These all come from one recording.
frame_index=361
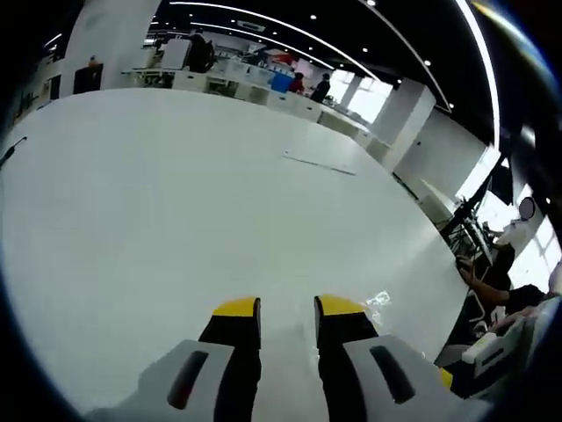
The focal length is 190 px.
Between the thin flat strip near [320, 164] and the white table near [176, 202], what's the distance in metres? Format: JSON {"answer_m": 0.423}
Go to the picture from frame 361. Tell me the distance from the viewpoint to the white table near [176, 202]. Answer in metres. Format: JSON {"answer_m": 0.231}
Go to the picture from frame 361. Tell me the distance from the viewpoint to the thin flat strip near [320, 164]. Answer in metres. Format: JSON {"answer_m": 0.539}
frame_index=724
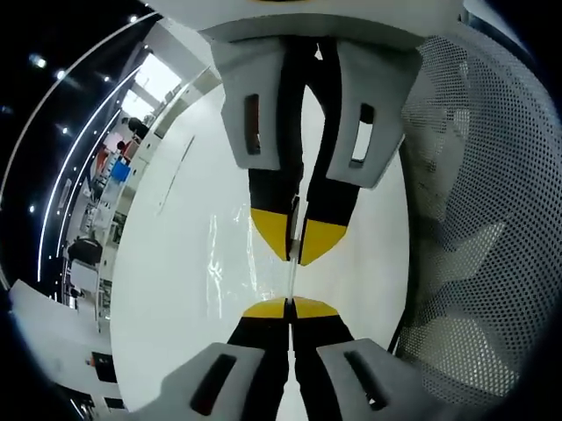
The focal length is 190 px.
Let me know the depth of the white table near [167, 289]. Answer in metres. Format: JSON {"answer_m": 0.310}
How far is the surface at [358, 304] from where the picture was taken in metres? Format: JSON {"answer_m": 0.153}
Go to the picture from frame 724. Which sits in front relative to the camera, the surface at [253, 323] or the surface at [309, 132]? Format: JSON {"answer": "surface at [253, 323]"}
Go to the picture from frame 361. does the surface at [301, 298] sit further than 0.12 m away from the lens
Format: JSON {"answer": true}
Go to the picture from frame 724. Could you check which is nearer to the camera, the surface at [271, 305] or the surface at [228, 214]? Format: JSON {"answer": "surface at [271, 305]"}
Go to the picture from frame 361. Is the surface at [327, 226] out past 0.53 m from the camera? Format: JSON {"answer": false}
